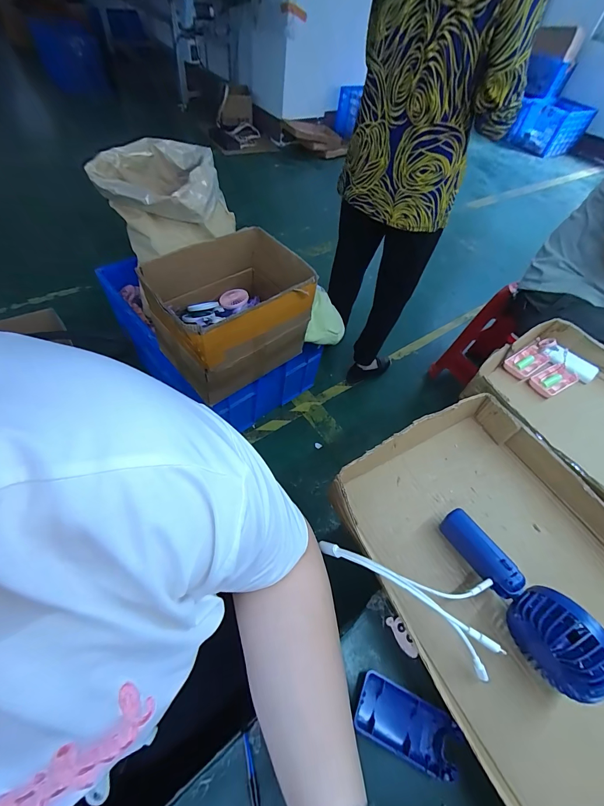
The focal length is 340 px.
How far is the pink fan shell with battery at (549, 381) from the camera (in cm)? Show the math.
Endpoints: (534, 391), (568, 371)
Physical size ≈ 7.0 cm
Apparent size = √((568 − 534)² + (391 − 371)²) = 39 px
Depth = focal length × physical size / apparent size = 340 × 7.0 / 39 = 61.0 cm
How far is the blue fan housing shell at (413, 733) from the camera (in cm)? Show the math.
Endpoints: (355, 708), (456, 767)
Physical size ≈ 10.7 cm
Apparent size = √((456 − 355)² + (767 − 708)²) = 117 px
Depth = focal length × physical size / apparent size = 340 × 10.7 / 117 = 31.1 cm
